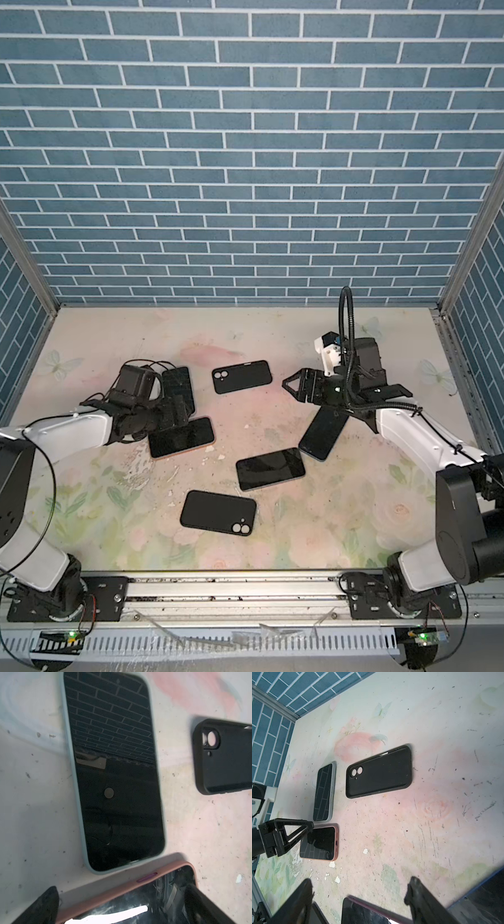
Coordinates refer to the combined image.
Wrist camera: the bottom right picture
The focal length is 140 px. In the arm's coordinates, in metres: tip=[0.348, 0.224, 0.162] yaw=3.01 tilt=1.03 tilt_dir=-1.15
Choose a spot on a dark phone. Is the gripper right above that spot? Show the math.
Dark phone: at (362, 912)
Going straight down, the gripper lands at: (426, 870)
Error right in the image ≈ -0.114 m
Error up in the image ≈ -0.067 m
Image right, in the arm's axes = (cos(yaw), sin(yaw)) = (cos(3.01), sin(3.01)) = (-0.991, 0.131)
Image up, in the arm's axes = (-sin(yaw), cos(yaw)) = (-0.131, -0.991)
Move = error right × image right + error up × image up = -0.114 × (-0.991, 0.131) + (-0.067) × (-0.131, -0.991) = (0.122, 0.051) m
New position = tip + move = (0.348, 0.224) + (0.122, 0.051) = (0.470, 0.275) m
Distance to move = √(0.122² + 0.051²) = 0.132 m
Lined up (within 0.02 m)? 0.132 ≥ 0.02, so no
